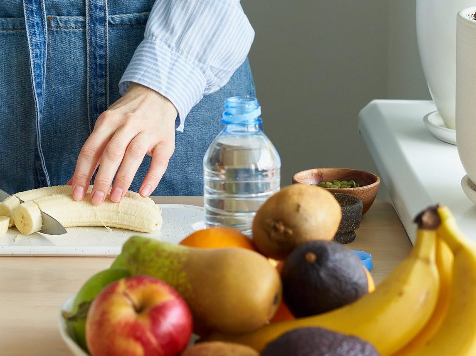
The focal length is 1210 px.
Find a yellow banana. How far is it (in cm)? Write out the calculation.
Pixel: (376, 307)
Opposite edges: (213, 339), (437, 278)
Size in the image = √((437 − 213)² + (339 − 278)²) = 232 px
Real size ≈ 16.1 cm
Depth = focal length × real size ÷ size in the image = 1210 × 16.1 ÷ 232 = 84.0 cm
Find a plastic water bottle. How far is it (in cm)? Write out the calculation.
Pixel: (240, 167)
Opposite edges: (232, 226), (248, 97)
Size in the image = √((248 − 232)² + (226 − 97)²) = 130 px
Real size ≈ 14.6 cm
Depth = focal length × real size ÷ size in the image = 1210 × 14.6 ÷ 130 = 135.9 cm
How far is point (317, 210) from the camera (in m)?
0.925
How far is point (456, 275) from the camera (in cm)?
85.1
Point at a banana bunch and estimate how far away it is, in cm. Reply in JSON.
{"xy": [422, 320], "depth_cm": 84.0}
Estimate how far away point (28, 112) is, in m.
1.686
